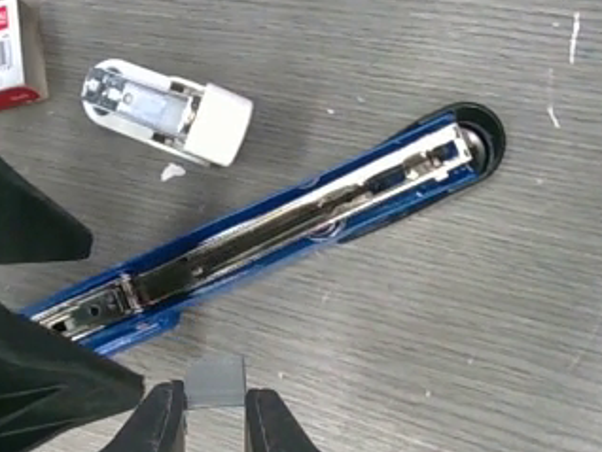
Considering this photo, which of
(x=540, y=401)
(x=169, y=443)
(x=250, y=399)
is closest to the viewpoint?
(x=169, y=443)

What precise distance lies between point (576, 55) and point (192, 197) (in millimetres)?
147

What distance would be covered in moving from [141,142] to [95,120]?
0.021 metres

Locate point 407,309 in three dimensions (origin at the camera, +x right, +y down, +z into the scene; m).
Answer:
(0.039, 0.031, 0.278)

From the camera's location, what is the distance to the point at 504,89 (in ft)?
0.901

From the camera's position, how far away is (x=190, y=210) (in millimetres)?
301

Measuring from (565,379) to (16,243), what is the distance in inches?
8.10

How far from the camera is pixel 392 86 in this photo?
11.17 inches

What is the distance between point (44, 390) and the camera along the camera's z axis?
0.217 metres

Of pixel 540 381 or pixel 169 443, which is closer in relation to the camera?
pixel 169 443

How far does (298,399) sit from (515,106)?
0.434ft

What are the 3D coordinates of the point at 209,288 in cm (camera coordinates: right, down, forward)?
(-3.5, 2.4, 27.6)

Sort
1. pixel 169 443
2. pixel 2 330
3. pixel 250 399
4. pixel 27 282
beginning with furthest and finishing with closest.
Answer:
pixel 27 282 > pixel 2 330 > pixel 250 399 > pixel 169 443

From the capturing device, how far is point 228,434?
0.957 ft

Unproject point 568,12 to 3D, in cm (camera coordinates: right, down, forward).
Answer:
(9.0, -7.1, 27.1)

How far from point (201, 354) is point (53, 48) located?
5.75 inches

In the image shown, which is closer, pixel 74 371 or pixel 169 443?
pixel 169 443

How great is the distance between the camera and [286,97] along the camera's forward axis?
29.3cm

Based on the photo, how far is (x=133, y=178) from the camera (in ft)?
1.009

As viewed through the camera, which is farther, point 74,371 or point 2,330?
point 74,371

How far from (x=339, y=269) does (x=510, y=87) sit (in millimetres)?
87

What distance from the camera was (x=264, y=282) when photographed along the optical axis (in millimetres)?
292

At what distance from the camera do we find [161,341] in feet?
0.986
